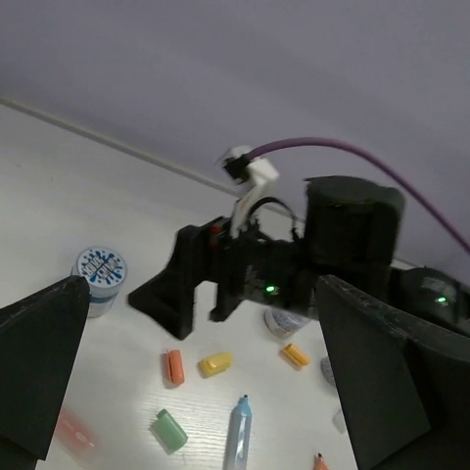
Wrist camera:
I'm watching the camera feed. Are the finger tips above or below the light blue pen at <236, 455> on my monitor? above
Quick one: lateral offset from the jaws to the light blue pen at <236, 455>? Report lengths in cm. right 3.0 centimeters
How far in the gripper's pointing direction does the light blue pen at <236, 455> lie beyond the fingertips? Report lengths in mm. 5 millimeters
